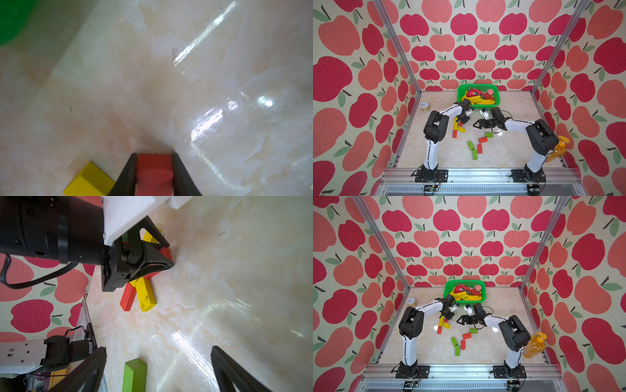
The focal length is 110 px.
**How far off are the gripper fingertips from the red block seen at (154, 176)?**
1.3 cm

